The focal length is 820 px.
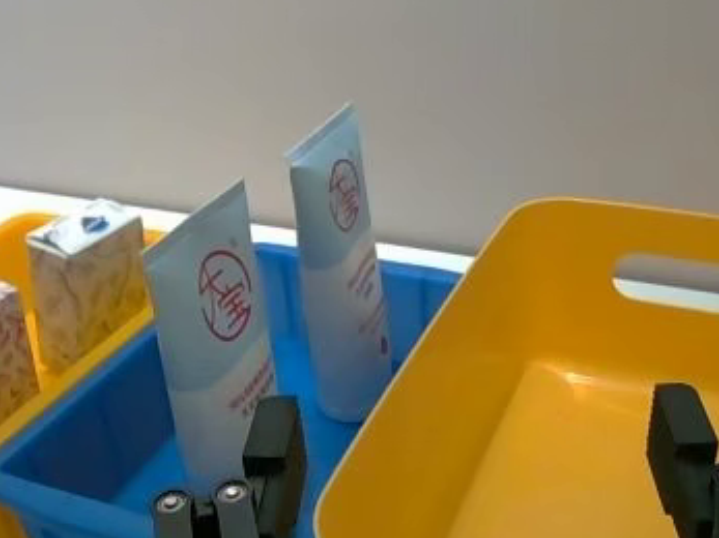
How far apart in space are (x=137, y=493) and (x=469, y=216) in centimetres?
34.8

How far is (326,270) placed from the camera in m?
0.412

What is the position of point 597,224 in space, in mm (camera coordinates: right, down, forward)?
(138, -26, 463)

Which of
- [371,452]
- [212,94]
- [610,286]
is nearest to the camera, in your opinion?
[371,452]

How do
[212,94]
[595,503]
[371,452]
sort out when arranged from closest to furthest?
[371,452], [595,503], [212,94]

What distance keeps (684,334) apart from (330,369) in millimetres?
211

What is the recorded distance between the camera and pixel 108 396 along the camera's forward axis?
1.361 feet

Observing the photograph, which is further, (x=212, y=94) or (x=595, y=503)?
(x=212, y=94)

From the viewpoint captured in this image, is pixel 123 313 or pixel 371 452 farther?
pixel 123 313

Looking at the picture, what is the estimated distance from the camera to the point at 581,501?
410 millimetres

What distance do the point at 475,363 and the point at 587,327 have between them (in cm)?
11.5

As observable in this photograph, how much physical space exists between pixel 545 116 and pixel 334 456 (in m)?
0.305

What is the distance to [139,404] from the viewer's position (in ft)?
1.438

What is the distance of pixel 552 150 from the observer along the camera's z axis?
610 millimetres

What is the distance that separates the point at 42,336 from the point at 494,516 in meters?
0.289

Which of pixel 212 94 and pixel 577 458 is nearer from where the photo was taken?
pixel 577 458

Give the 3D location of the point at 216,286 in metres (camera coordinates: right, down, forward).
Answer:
(-0.055, 0.007, 0.322)

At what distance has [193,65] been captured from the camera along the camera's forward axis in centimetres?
69.0

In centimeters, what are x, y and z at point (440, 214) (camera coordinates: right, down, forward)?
(6.7, -4.4, 66.9)

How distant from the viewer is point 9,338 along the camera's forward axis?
41.4 centimetres

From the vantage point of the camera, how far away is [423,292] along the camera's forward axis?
49.0cm

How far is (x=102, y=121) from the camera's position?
0.750 m

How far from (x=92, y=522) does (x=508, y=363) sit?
0.252 metres
